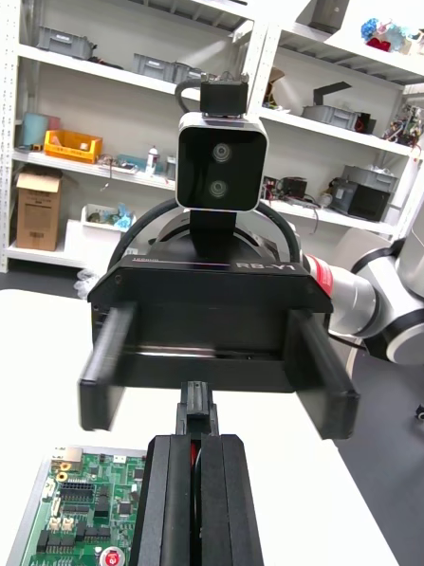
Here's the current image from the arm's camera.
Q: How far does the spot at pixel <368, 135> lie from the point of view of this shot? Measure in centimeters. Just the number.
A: 257.3
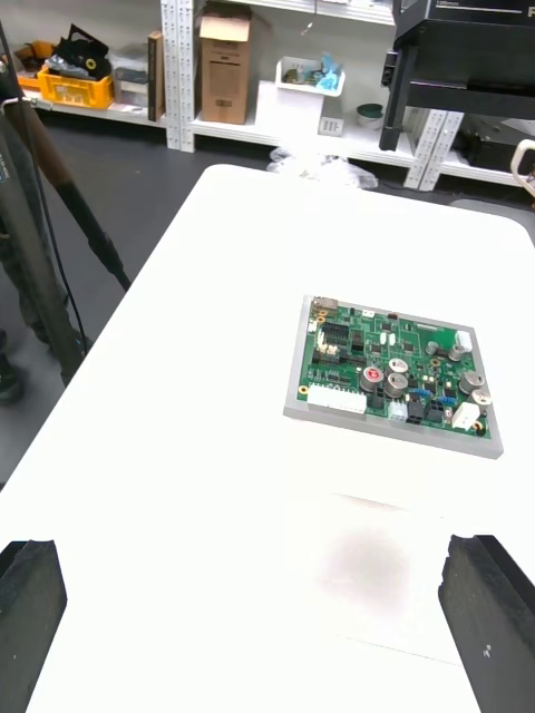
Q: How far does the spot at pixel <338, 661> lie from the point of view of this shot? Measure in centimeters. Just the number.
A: 38.8
